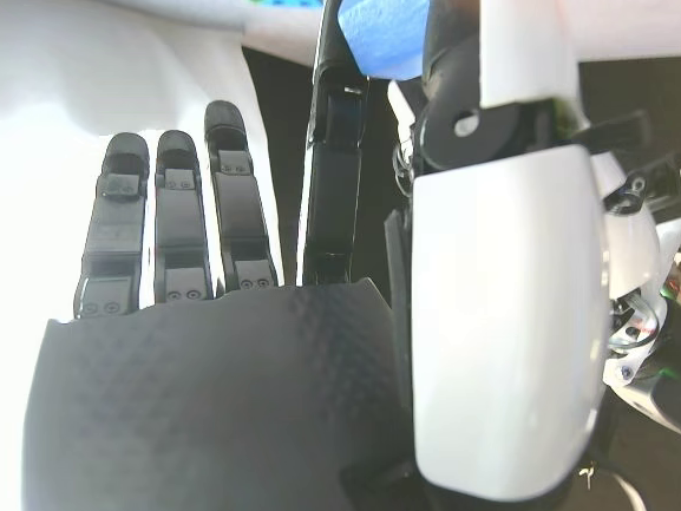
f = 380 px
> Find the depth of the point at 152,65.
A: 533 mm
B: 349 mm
B: 349 mm
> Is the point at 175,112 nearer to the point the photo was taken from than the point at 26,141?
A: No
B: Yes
A: No
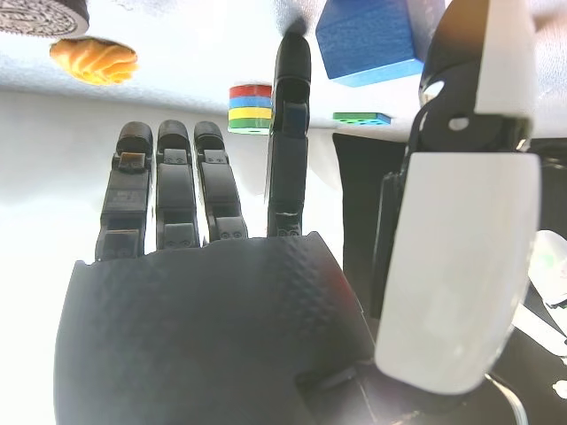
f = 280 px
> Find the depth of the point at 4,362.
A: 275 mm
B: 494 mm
A: 275 mm
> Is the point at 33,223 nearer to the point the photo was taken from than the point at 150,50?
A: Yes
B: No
B: No
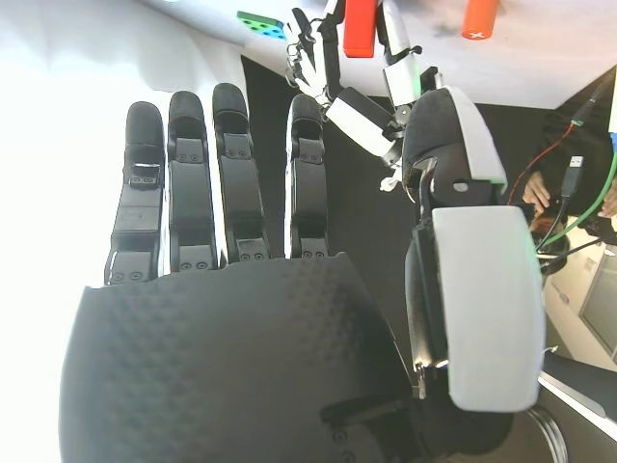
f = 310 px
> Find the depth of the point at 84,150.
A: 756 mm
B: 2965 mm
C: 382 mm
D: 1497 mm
C: 382 mm
